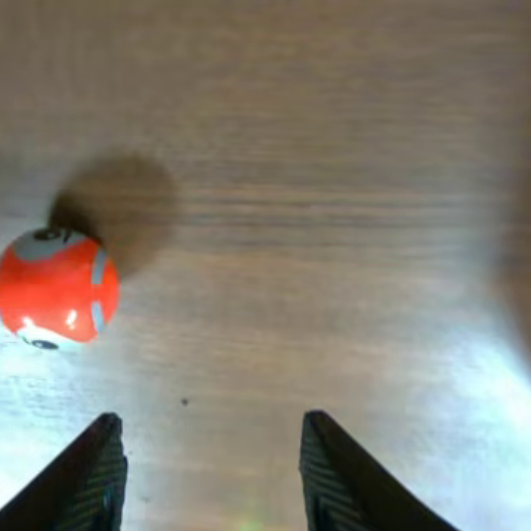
Measured along the approach axis, the fingertips are short of the red ball @ (56, 281) by 4.7 inches.
I need to move sideways to line up with the red ball @ (56, 281), and the move is 2.8 inches to the left.
